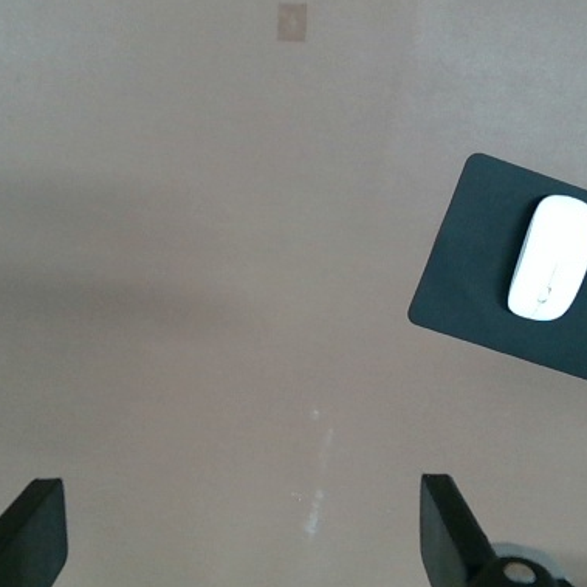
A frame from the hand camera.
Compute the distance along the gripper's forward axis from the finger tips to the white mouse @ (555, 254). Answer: 35.6 cm forward.
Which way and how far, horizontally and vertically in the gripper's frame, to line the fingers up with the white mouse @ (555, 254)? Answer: It's 24.4 cm right and 3.6 cm up.
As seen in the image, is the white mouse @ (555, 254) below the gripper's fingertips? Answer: No.
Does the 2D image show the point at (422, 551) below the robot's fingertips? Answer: Yes.
